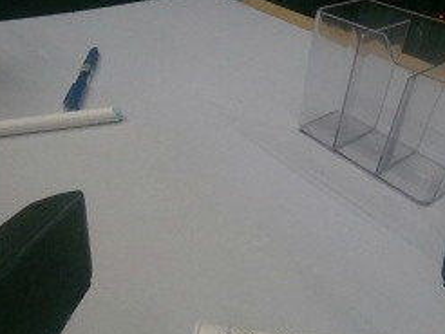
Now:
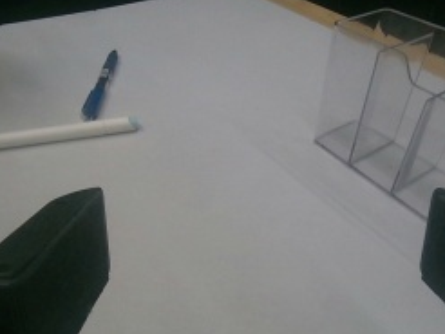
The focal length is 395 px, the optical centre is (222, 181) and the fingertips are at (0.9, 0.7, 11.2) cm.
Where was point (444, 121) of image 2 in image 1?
[423, 104]
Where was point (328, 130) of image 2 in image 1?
[311, 120]
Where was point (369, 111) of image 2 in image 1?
[350, 101]
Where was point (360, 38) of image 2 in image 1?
[342, 25]
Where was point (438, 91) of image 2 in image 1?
[420, 69]
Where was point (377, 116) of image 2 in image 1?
[358, 106]
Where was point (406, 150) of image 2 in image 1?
[387, 136]
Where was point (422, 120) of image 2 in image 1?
[404, 98]
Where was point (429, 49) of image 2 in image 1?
[407, 35]
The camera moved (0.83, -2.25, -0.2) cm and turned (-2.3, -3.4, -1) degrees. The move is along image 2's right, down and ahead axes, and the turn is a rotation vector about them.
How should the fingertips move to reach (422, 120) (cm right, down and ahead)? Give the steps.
Same point in image 1: (404, 98)
Lens distortion: small
Corrected for the turn = (404, 98) rotated by (2.3, 3.4, 1) degrees = (437, 82)
Parallax in y = 82 − 120 = -38 px
Pixels from centre = 82 − 181 = -99 px
Depth = (focal length × move down − pixels from centre × move ahead) ÷ parallax = (395 × (-2.25) − (-99) × (-0.2)) ÷ (-38) = (-888.75 − 19.8) ÷ (-38) = -908.55 ÷ (-38) = 23.9 cm
Right of the camera = (x − centre x) × depth ÷ focal length = (422 − 222) × 23.9 ÷ 395 = 12.1 cm
Down from the camera = (y − centre y) × depth ÷ focal length = (120 − 181) × 23.9 ÷ 395 = -3.7 cm
From the fingertips = (right, down, depth) − fingertips = (12.1, -3.7, 23.9) − (0.9, 0.7, 11.2) = (11.2, -4.4, 12.7) cm
Between the fingers? no
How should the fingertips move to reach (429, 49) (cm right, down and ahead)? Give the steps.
Same point in image 1: (407, 35)
Lens distortion: small
Corrected for the turn = (407, 35) rotated by (2.3, 3.4, 1) degrees = (443, 15)
Parallax in y = 15 − 49 = -34 px
Pixels from centre = 15 − 181 = -166 px
Depth = (focal length × move down − pixels from centre × move ahead) ÷ parallax = (395 × (-2.25) − (-166) × (-0.2)) ÷ (-34) = (-888.75 − 33.2) ÷ (-34) = -921.95 ÷ (-34) = 27.1 cm
Right of the camera ≈ 14.4 cm
Down from the camera ≈ -9.2 cm
From the fingertips = (right, down, depth) − fingertips = (14.4, -9.2, 27.1) − (0.9, 0.7, 11.2) = (13.5, -9.9, 15.9) cm
Between the fingers? no
